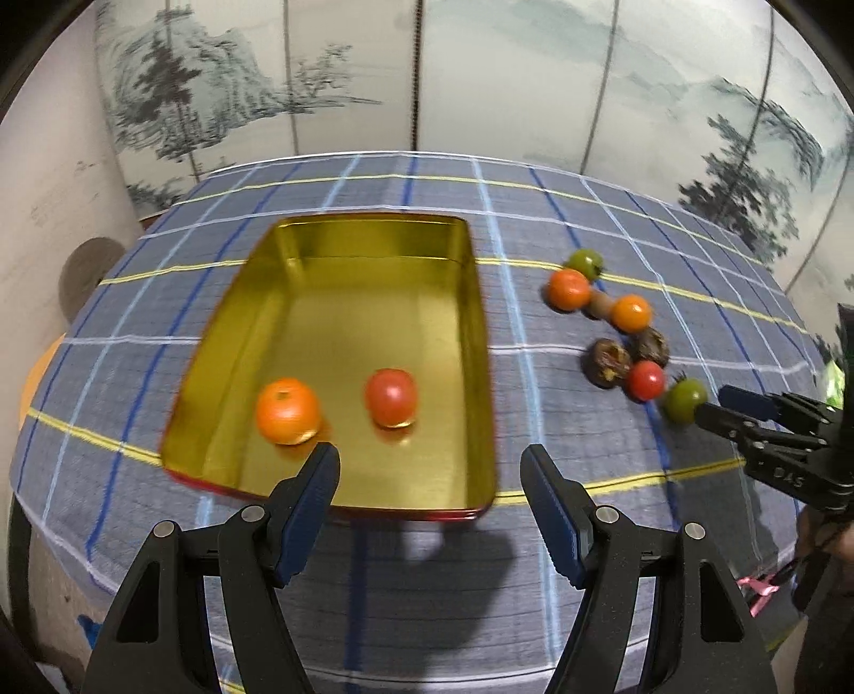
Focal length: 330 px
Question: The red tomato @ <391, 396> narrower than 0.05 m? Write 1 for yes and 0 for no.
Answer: 1

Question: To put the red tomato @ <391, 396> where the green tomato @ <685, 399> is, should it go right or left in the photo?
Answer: right

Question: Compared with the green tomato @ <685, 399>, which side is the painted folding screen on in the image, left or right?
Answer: left

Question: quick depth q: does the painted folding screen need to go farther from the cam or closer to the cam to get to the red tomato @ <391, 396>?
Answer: closer

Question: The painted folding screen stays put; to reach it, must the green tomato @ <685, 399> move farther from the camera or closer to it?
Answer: farther

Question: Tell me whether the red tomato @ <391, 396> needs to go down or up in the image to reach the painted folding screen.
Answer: up

